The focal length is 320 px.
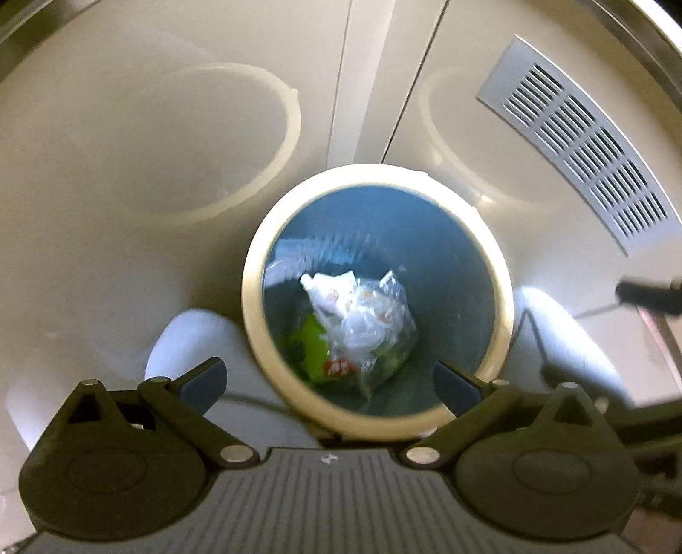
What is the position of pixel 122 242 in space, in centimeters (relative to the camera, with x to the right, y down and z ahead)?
(-13.3, -2.8, 17.0)

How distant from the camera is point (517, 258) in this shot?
377 mm

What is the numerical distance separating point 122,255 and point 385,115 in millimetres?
321

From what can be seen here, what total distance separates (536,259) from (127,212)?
0.428m

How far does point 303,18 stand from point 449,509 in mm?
240

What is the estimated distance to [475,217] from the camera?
0.340 meters

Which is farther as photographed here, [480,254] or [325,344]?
[325,344]

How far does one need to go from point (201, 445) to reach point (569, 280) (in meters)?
0.427

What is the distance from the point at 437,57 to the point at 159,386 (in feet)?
1.062

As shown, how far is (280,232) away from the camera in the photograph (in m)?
0.307

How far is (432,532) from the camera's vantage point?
3.8cm

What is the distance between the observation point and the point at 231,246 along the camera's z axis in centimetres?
32.7

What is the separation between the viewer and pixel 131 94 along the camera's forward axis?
104mm

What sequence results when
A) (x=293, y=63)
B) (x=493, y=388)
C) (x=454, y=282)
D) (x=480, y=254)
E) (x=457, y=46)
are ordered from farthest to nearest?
(x=454, y=282) → (x=480, y=254) → (x=457, y=46) → (x=293, y=63) → (x=493, y=388)

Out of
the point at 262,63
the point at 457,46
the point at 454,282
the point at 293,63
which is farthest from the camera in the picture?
the point at 454,282

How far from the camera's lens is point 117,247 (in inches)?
6.62

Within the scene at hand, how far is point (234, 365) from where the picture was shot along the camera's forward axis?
261 mm

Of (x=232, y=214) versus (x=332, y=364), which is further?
(x=332, y=364)

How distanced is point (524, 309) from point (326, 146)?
1.029 feet

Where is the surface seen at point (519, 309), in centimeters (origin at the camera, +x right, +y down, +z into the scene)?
(23.6, 3.0, 35.0)

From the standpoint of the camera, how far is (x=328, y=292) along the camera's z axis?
0.512m

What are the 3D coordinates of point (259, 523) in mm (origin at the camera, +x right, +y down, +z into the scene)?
(-12, 39, 40)
